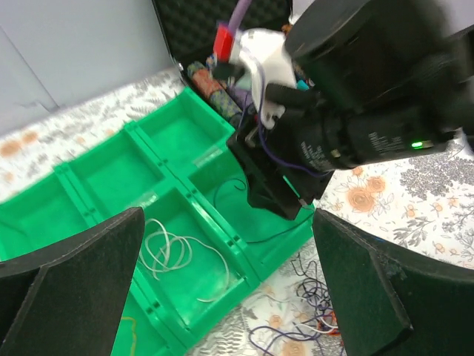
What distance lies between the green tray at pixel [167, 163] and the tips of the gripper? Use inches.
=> Distance is 11.8 in.
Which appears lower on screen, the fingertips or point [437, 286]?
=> Point [437, 286] is lower in the shot.
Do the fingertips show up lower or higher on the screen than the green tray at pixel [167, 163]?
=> In the frame, the fingertips appear lower than the green tray at pixel [167, 163].
